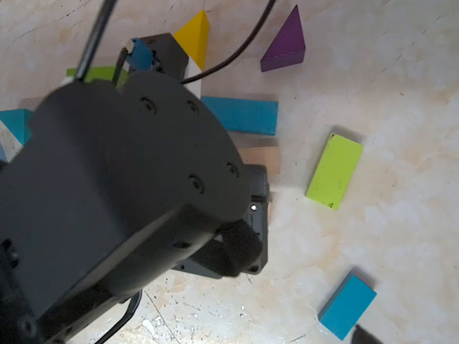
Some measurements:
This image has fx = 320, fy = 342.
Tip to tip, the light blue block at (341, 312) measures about 5 cm.
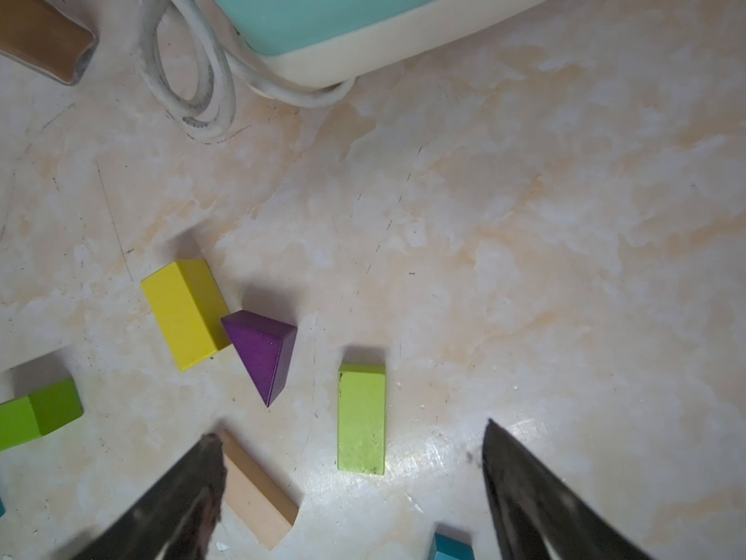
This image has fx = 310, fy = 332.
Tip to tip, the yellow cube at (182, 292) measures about 6 cm.
